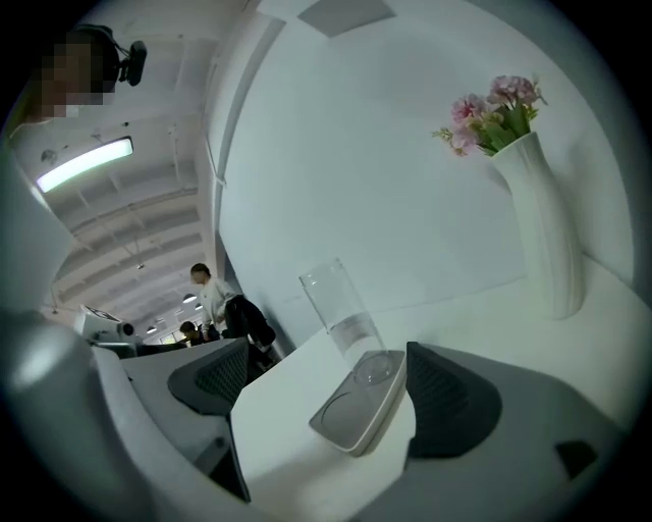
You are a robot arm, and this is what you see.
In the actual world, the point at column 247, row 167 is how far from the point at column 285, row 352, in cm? 176.2 centimeters
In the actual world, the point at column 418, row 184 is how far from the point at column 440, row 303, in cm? 29.9 centimeters
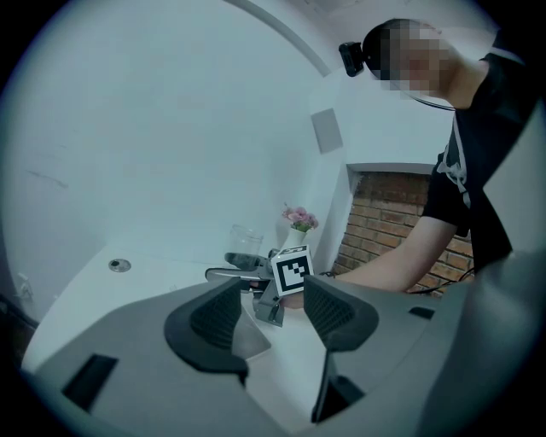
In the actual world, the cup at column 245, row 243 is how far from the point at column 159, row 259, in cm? 38.1 centimeters
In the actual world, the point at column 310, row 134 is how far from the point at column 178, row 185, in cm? 68.7 centimeters
